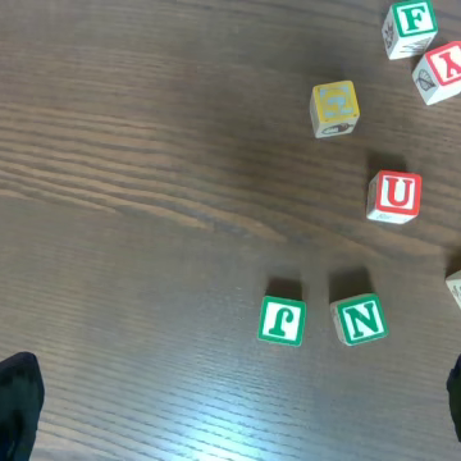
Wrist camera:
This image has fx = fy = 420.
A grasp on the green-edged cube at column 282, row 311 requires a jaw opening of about 30 millimeters.
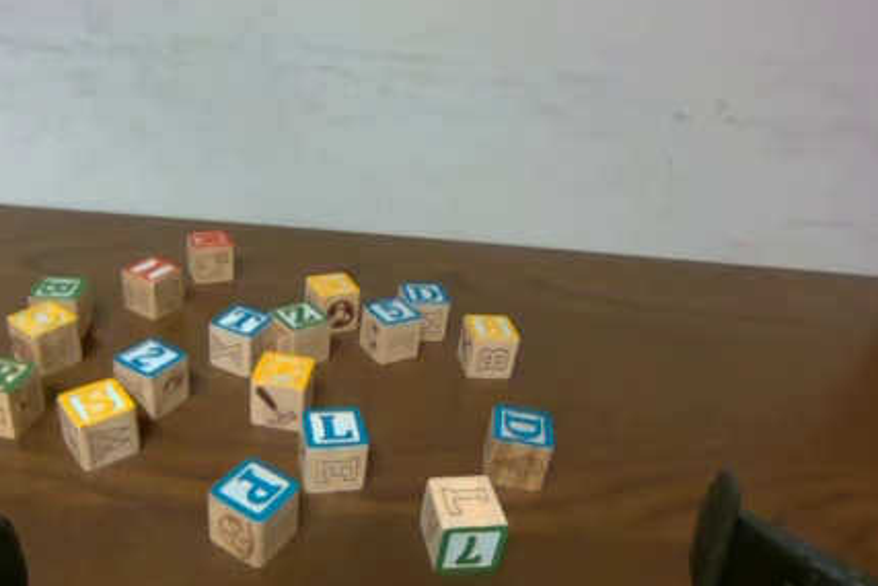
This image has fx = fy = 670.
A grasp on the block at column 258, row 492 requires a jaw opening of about 42 millimeters.
